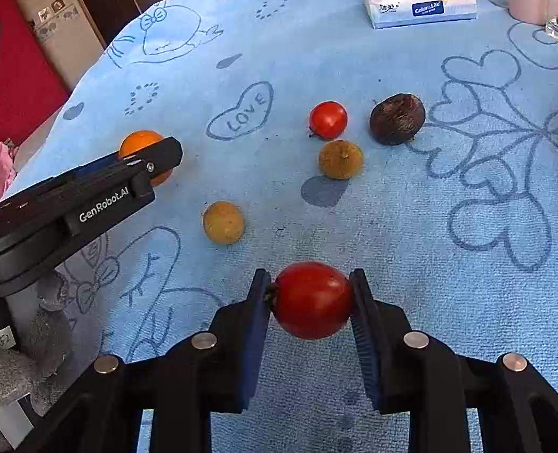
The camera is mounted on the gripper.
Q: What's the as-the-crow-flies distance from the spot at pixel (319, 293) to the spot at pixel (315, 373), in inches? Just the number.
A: 2.4
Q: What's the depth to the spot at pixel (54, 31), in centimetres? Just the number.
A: 238.3
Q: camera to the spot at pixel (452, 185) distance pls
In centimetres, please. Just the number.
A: 17.2
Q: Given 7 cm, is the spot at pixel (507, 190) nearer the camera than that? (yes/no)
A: no
